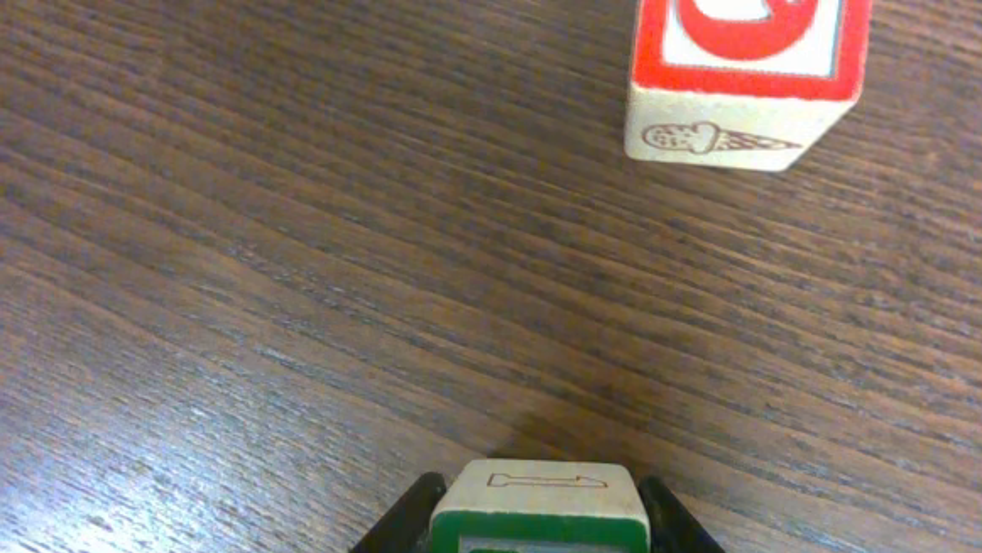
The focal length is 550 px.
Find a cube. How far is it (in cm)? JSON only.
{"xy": [538, 547], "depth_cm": 7.3}
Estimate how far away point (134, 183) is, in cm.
12.0
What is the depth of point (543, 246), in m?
0.107
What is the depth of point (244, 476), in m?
0.111
